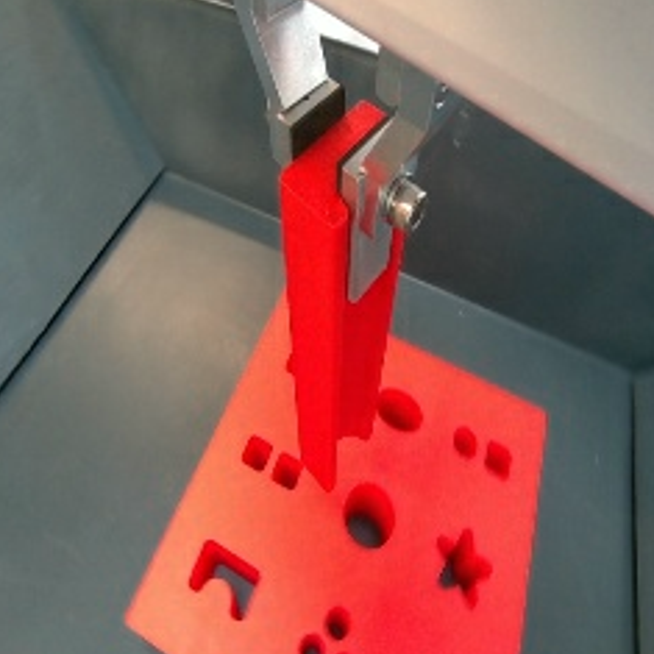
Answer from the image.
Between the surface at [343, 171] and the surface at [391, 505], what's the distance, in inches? ~9.0 in
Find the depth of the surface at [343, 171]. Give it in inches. Close to 4.7 in.
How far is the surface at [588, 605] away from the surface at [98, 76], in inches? Roughly 23.7 in.
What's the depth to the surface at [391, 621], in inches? Approximately 10.6 in.
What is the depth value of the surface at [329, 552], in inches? Roughly 11.3 in from the viewpoint.
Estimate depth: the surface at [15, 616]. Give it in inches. 11.8 in, roughly.
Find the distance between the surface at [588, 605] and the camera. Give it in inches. 12.9 in from the camera.
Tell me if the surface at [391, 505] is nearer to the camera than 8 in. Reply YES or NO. NO
